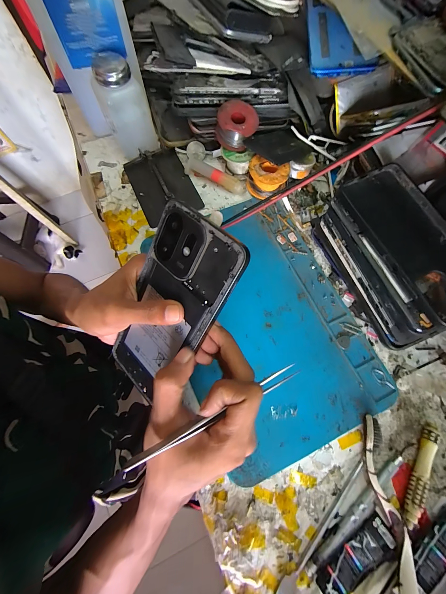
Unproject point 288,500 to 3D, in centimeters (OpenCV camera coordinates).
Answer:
(6.2, 19.1, 22.4)

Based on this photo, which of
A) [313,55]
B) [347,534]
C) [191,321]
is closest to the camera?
[191,321]

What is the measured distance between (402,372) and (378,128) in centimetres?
28.9

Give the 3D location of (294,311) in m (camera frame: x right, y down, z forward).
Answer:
(0.085, 0.017, 0.281)

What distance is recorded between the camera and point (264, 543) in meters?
0.21

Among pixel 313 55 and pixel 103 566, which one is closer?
pixel 103 566

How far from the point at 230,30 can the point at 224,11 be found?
16mm

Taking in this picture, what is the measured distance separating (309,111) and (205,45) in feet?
0.52

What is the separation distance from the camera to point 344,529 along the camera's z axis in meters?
0.21

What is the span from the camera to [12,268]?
1.036ft

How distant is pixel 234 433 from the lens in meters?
0.14

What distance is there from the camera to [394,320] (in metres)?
0.23

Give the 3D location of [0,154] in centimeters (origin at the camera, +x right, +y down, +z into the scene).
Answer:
(-109.2, -70.1, 116.8)

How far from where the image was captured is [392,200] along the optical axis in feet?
0.82

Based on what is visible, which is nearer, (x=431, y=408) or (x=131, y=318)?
(x=131, y=318)

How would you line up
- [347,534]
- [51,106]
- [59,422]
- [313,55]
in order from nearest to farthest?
[347,534]
[59,422]
[313,55]
[51,106]

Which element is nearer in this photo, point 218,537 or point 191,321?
point 191,321

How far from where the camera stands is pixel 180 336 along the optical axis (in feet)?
0.59

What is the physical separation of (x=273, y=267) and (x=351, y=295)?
9.9cm

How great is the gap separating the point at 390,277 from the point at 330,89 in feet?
0.93

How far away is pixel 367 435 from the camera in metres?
0.23

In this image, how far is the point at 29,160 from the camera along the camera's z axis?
1244 millimetres

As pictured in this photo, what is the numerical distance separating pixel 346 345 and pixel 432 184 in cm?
20.0
